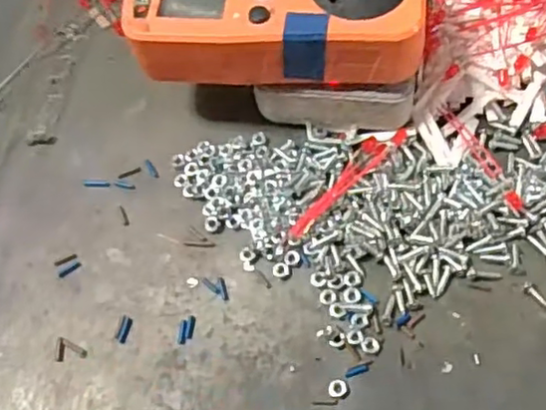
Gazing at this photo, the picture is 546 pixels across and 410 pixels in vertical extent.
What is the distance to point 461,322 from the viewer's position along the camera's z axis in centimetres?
26.4

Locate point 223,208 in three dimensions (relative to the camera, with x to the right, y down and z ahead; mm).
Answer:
(-23, 2, 296)

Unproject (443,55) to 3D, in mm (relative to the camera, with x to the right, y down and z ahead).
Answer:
(85, -74, 310)

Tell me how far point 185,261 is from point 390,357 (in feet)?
0.329

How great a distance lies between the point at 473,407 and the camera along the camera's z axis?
0.248 m

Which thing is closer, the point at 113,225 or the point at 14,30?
the point at 113,225

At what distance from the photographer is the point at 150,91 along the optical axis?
1.097ft

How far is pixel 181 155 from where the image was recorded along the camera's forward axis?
312 millimetres

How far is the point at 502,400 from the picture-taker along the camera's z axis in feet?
0.814

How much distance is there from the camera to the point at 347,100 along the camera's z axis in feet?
0.946

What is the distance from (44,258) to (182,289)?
67 millimetres

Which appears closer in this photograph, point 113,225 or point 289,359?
point 289,359

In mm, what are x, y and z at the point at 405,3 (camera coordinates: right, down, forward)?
(55, -83, 259)

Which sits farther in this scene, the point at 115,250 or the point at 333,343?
the point at 115,250

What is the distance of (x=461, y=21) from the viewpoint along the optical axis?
316 mm

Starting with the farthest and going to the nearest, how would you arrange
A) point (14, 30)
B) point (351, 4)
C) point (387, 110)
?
point (14, 30)
point (387, 110)
point (351, 4)

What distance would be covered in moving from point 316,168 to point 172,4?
95 mm

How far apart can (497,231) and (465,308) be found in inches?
1.48

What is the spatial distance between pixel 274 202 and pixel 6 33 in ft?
0.619

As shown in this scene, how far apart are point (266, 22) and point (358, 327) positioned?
132 mm

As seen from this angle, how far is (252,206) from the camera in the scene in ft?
0.963

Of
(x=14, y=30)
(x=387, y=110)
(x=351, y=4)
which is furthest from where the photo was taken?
(x=14, y=30)

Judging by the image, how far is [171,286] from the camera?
0.938ft
